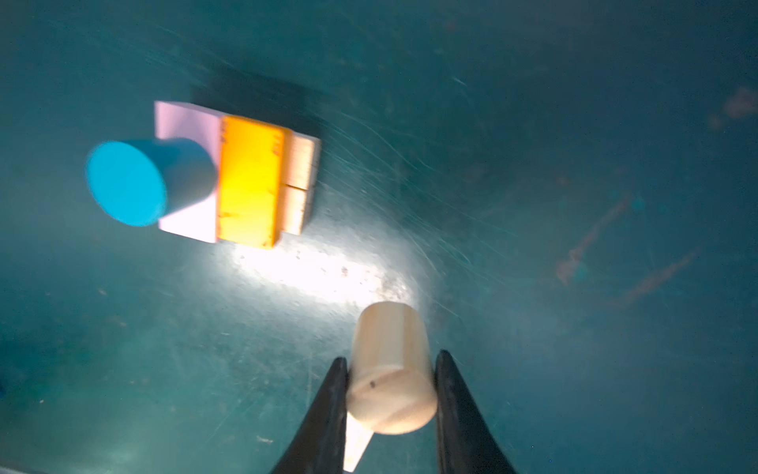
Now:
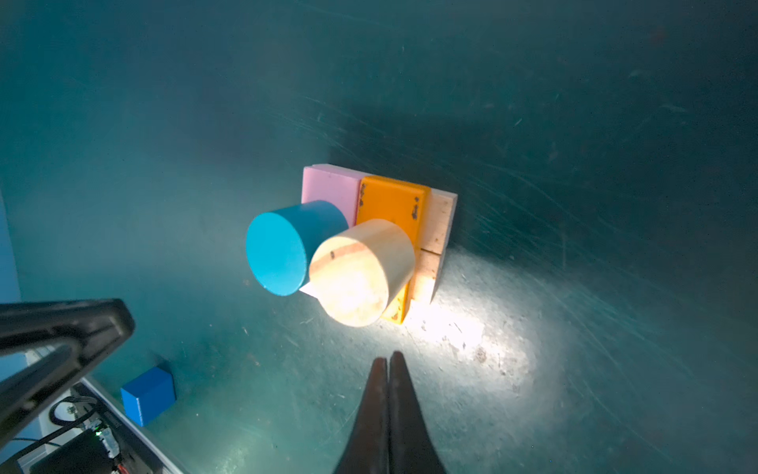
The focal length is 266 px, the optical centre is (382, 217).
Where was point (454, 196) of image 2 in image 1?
[316, 139]
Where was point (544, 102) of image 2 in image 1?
[381, 65]
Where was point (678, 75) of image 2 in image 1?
[460, 57]
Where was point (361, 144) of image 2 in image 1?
[226, 85]
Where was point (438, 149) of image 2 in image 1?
[301, 97]
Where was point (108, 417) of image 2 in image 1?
out of view
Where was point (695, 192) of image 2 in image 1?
[469, 141]
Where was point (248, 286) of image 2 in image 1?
[100, 241]
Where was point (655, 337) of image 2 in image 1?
[450, 240]
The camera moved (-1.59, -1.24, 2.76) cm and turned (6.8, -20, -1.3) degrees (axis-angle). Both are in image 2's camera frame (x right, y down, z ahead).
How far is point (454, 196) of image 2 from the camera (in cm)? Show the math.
Match in image 1: (316, 139)
Lens distortion: small
Corrected for the turn = (316, 139) rotated by (-6.8, 20, 1.3) degrees = (412, 174)
Shift in x = 412 − 454 = -42 px
Pixels from centre = 412 − 382 = 30 px
Depth = (focal length × move right − pixels from centre × move ahead) ÷ shift = (266 × (-1.59) − 30 × 2.76) ÷ (-42) = (-422.94 − 82.8) ÷ (-42) = -505.74 ÷ (-42) = 12.0 cm
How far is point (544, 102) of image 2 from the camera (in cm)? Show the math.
Match in image 1: (381, 65)
Lens distortion: small, but non-square pixels can throw off triangulation
Depth ≈ 10.5 cm
